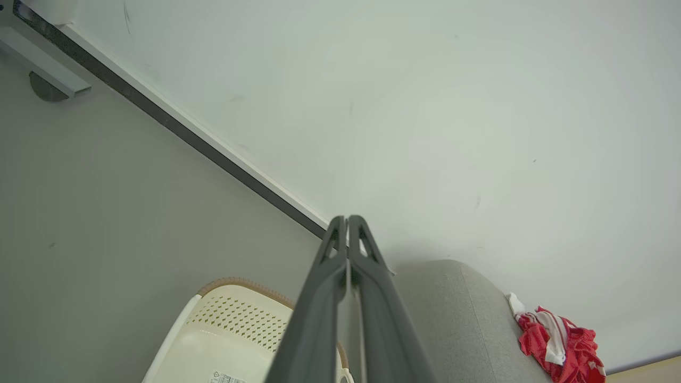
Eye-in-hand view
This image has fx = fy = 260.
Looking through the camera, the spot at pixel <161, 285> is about 469 mm away.
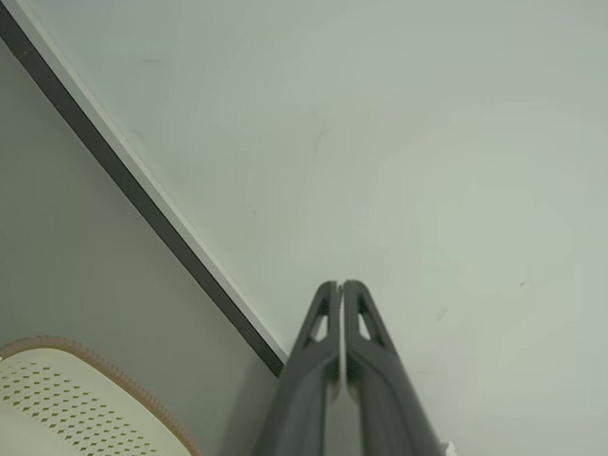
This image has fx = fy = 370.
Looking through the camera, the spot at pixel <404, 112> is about 570 mm away.
